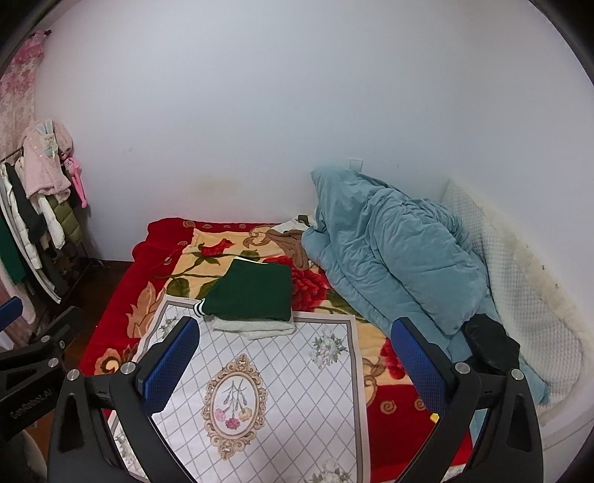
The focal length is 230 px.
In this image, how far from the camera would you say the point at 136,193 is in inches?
46.37

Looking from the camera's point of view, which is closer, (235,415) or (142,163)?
(235,415)

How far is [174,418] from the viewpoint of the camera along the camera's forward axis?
0.466m

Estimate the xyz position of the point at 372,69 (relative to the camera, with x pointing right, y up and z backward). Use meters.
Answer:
(0.369, 0.892, -0.809)

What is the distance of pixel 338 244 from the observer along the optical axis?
3.173ft

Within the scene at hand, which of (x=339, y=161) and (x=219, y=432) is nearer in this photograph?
(x=219, y=432)

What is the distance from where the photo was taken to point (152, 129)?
3.113 feet

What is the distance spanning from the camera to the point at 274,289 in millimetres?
783

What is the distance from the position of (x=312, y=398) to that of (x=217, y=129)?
1.222 meters

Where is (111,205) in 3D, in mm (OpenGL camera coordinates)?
(-1291, 333, -1192)

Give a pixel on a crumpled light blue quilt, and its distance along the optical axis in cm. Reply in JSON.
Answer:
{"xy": [394, 256], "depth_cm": 78.1}

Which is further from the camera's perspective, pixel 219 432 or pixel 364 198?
pixel 364 198

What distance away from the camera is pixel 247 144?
1.060m

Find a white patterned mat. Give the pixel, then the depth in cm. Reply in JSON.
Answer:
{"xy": [267, 390], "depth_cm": 58.7}

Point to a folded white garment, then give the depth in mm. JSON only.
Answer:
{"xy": [256, 327], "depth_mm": 739}

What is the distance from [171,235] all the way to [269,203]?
0.595 m

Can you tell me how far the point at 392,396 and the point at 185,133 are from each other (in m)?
1.478

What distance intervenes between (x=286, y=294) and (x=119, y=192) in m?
1.319

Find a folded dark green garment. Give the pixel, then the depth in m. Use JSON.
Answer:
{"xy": [253, 295], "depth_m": 0.758}

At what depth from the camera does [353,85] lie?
87.2 cm

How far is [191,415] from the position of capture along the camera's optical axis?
0.485 metres
